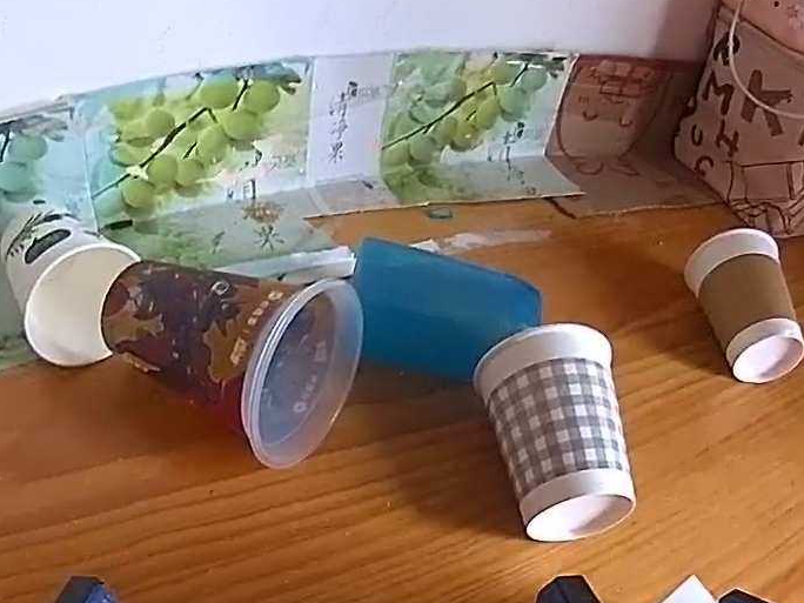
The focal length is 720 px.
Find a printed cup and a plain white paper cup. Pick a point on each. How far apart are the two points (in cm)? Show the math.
Printed cup: pixel (549, 393), depth ~ 31.4 cm
Plain white paper cup: pixel (59, 270), depth ~ 33.9 cm
Difference across the image ~ 24.0 cm
Depth difference = 33.9 - 31.4 = 2.5 cm
Distance = sqrt(difference across the image**2 + depth difference**2) = sqrt(24.0**2 + 2.5**2) = 24.1 cm
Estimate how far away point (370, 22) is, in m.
0.42
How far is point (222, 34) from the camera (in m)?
0.39
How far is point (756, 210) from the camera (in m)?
0.53
